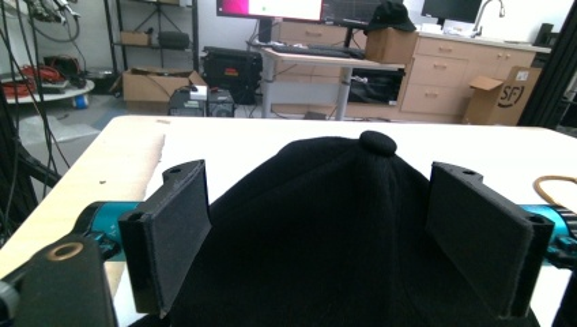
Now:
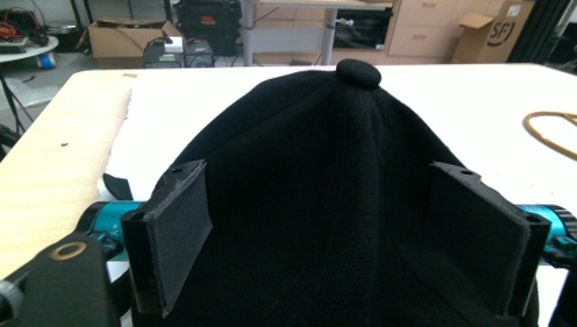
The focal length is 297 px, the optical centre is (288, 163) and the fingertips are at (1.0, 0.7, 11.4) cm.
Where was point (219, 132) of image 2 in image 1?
[256, 184]
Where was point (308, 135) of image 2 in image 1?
[331, 191]
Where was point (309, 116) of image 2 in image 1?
[333, 174]
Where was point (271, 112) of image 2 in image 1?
[303, 170]
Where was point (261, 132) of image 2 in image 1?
[291, 186]
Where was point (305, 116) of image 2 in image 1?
[329, 174]
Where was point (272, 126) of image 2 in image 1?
[301, 181]
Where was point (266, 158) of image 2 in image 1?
[293, 209]
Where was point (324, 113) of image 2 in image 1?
[346, 173]
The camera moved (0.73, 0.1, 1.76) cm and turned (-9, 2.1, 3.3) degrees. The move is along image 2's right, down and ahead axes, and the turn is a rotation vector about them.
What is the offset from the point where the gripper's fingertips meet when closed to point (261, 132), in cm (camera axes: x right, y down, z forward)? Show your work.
In image 1: (291, 186)
Lens distortion: small
Without the rotation = (291, 186) rotated by (9, -2.1, -3.3) degrees = (280, 139)
Shift in x = 280 - 261 = 19 px
Pixels from centre = 280 - 288 = -8 px
Depth = (focal length × move right - pixels from centre × move ahead) / shift = (297 × 0.73 - (-8) × 1.76) / 19 = (216.81 - (-14.08)) / 19 = 230.89 / 19 = 12.2 cm
Right of the camera = (x - centre x) × depth / focal length = (261 - 288) × 12.2 / 297 = -1.1 cm
Down from the camera = (y - centre y) × depth / focal length = (132 - 163) × 12.2 / 297 = -1.3 cm
Offset = (right, down, depth) - fingertips = (-1.1, -1.3, 12.2) - (1.0, 0.7, 11.4) = (-2.1, -2.0, 0.8) cm
If I closed now, would that point be between the fingertips? maybe
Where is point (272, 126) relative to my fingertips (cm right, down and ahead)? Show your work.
In image 1: (301, 181)
Lens distortion: small
Without the rotation = (301, 181) rotated by (9, -2.1, -3.3) degrees = (290, 134)
Shift in x = 290 - 272 = 18 px
Pixels from centre = 290 - 288 = 2 px
Depth = (focal length × move right - pixels from centre × move ahead) / shift = (297 × 0.73 - 2 × 1.76) / 18 = (216.81 - 3.52) / 18 = 213.29 / 18 = 11.8 cm
Right of the camera = (x - centre x) × depth / focal length = (272 - 288) × 11.8 / 297 = -0.6 cm
Down from the camera = (y - centre y) × depth / focal length = (126 - 163) × 11.8 / 297 = -1.5 cm
Offset = (right, down, depth) - fingertips = (-0.6, -1.5, 11.8) - (1.0, 0.7, 11.4) = (-1.6, -2.2, 0.4) cm
If I closed now, would that point be between the fingertips? no
